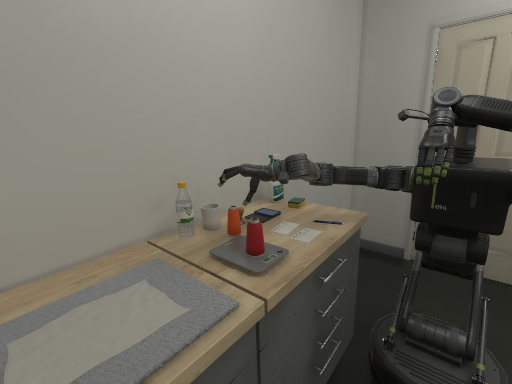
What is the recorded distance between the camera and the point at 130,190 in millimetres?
915

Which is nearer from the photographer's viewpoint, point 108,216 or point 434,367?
point 108,216

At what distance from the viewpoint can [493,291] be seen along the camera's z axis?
198.5 cm

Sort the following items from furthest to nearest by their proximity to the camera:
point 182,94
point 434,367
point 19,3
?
point 434,367 → point 182,94 → point 19,3

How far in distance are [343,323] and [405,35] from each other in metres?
2.311

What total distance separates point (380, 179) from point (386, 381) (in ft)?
2.949

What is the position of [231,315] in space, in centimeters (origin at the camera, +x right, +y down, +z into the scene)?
(-5.5, 27.6, 57.4)

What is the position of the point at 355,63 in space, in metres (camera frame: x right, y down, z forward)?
(0.910, -1.175, 2.348)

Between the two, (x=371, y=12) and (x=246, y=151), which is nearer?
(x=246, y=151)

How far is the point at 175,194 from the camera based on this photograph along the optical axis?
3.480 feet

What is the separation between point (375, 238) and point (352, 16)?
206.7cm

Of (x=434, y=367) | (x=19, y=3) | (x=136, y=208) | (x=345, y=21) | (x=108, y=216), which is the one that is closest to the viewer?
(x=19, y=3)

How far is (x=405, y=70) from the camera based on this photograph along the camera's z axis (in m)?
2.206

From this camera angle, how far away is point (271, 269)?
0.757m

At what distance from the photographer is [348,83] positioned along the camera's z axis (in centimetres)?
228.4

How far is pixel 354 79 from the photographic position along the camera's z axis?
237.9 centimetres

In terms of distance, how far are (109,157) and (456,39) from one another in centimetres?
253.4

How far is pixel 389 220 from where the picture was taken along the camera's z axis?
253.6 centimetres

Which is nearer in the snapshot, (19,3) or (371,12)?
(19,3)

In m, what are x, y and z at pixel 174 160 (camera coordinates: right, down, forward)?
(-0.329, -0.127, 1.036)

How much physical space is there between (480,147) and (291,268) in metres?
2.139

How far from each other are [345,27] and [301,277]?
2160mm

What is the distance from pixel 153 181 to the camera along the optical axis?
0.978 m
